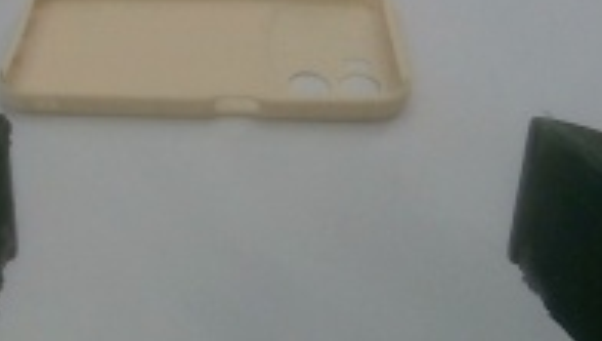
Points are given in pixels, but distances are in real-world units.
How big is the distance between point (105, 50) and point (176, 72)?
35 mm

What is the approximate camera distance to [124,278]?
0.21 metres

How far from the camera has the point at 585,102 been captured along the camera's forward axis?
11.35 inches

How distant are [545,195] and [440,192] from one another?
0.506 ft

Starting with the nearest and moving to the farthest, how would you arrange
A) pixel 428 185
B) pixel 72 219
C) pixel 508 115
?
pixel 72 219, pixel 428 185, pixel 508 115

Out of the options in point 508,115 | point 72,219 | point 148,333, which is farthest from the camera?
point 508,115

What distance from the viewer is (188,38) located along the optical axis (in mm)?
293

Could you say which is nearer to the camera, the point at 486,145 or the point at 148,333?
the point at 148,333

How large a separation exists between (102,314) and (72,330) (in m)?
0.01

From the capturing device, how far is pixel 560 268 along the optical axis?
9.6cm

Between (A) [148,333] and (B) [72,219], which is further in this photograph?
(B) [72,219]

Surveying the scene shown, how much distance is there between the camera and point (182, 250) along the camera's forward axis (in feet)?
0.74

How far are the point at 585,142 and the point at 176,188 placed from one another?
0.557ft

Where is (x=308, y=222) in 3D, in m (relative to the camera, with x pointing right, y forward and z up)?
(0.002, 0.237, -0.018)

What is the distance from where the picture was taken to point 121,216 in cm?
23.1

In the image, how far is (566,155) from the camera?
0.304 feet

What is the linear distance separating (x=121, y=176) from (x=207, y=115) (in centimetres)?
4.4

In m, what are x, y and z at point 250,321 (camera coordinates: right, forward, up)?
(-0.016, 0.212, -0.046)

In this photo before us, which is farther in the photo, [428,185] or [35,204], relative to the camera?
[428,185]

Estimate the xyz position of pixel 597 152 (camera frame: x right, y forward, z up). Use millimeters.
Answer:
(37, 90, 3)

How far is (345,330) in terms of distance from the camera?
0.21 m

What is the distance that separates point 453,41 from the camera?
0.31 metres
